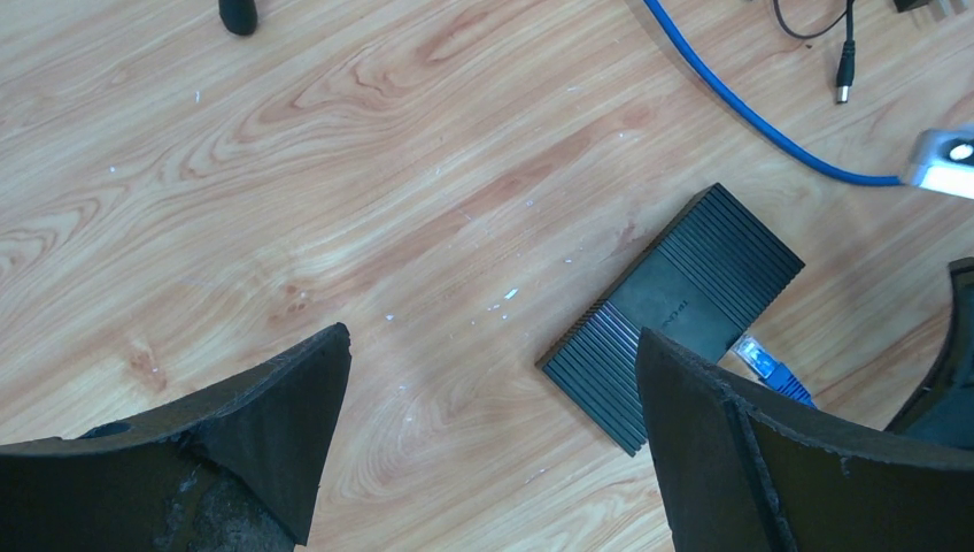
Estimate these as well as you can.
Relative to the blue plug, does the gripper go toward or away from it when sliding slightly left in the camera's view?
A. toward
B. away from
B.
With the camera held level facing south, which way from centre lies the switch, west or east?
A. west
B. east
A.
